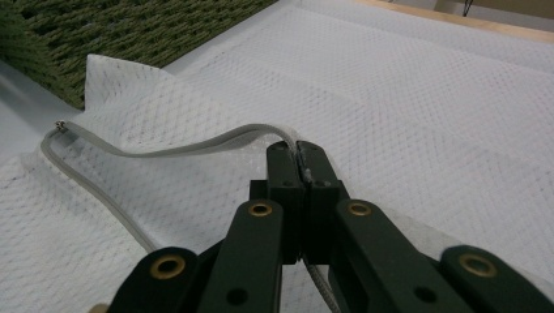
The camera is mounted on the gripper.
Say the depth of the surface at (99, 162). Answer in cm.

20.8

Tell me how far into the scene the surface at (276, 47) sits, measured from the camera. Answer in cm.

31.6

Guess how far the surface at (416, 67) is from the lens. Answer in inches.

10.9

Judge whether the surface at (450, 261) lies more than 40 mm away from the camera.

Yes.

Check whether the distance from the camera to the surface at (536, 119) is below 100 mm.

No.

